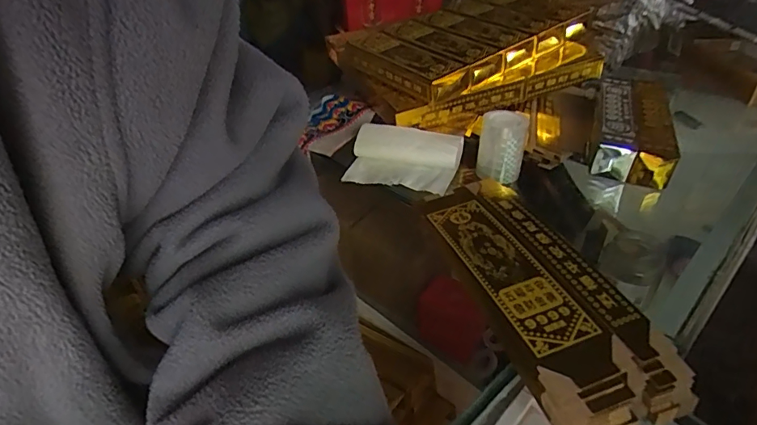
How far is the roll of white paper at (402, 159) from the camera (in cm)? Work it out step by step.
Opposite edges: (353, 150), (459, 164)
True size ≈ 12.9 cm
Size in pixels = √((459 − 353)² + (164 − 150)²) = 107 px
Focal length ≈ 470 px
Depth = focal length × true size / size in pixels = 470 × 12.9 / 107 = 56.7 cm
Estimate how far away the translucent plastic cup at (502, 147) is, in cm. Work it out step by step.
Opposite edges: (509, 110), (498, 182)
True size ≈ 8.4 cm
Size in pixels = √((509 − 498)² + (182 − 110)²) = 73 px
Depth = focal length × true size / size in pixels = 470 × 8.4 / 73 = 54.1 cm
